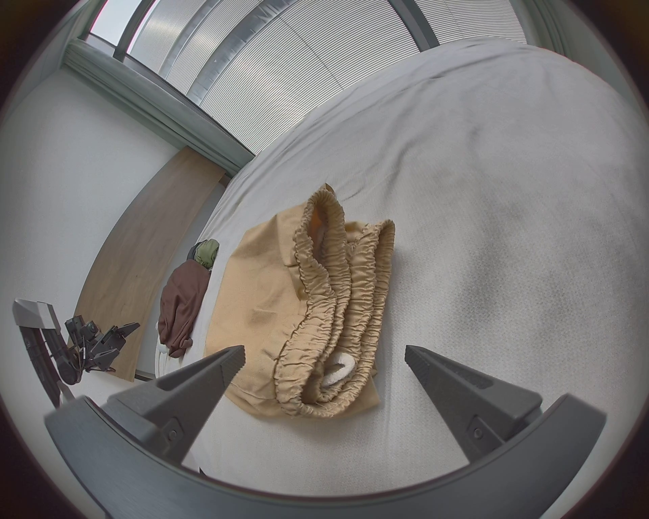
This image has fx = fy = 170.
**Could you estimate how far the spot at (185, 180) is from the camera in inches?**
36.7

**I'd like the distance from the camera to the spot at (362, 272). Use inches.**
4.6

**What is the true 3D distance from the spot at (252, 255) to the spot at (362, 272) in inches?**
6.6

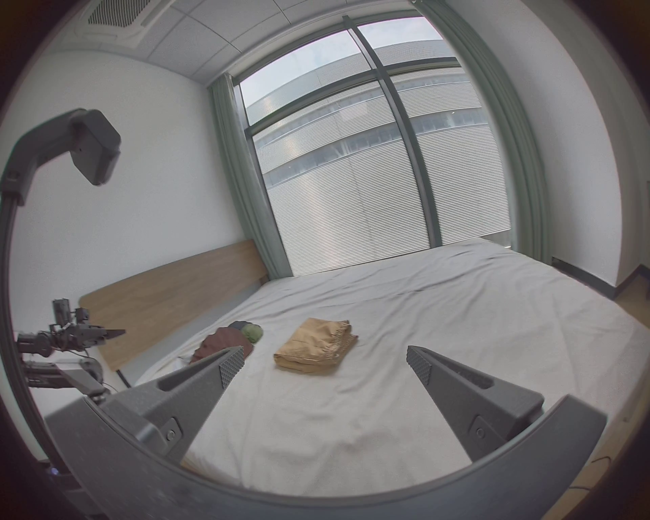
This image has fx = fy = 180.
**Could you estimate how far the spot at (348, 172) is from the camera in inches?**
56.6

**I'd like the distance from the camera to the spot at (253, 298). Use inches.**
52.8

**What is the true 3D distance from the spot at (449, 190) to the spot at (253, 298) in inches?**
70.6

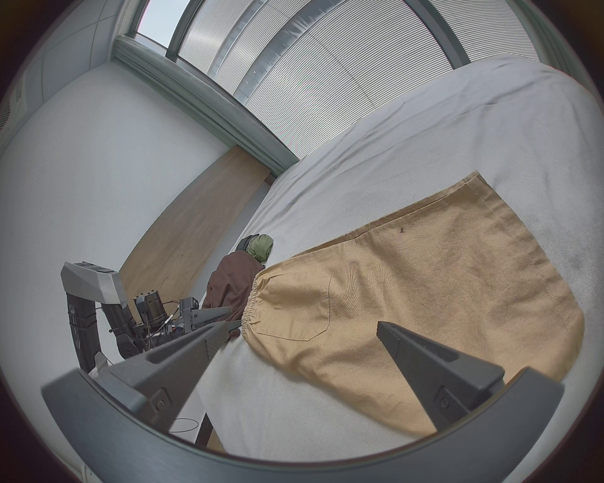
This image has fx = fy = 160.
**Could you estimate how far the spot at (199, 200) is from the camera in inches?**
36.8

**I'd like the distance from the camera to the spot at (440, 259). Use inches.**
6.0

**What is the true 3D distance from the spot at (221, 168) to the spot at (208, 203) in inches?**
12.4

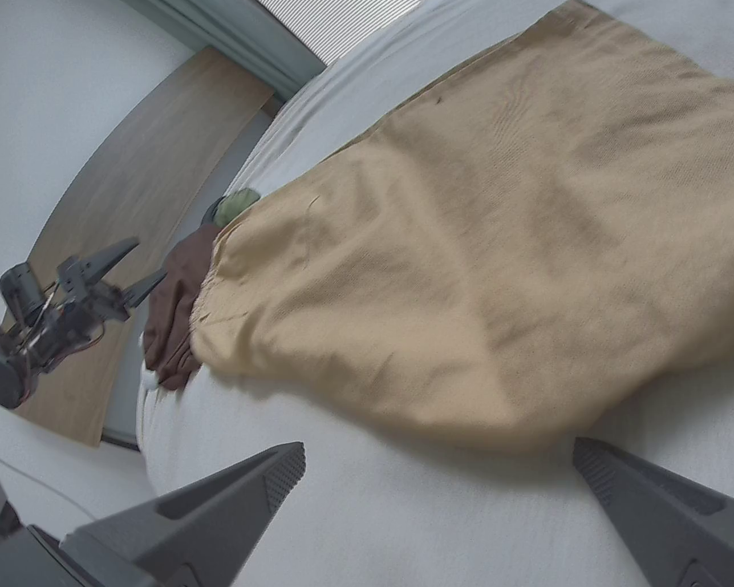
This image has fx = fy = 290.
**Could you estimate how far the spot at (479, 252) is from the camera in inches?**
4.9

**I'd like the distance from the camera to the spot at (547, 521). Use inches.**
2.5

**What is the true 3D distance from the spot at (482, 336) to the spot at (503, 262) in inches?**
1.4

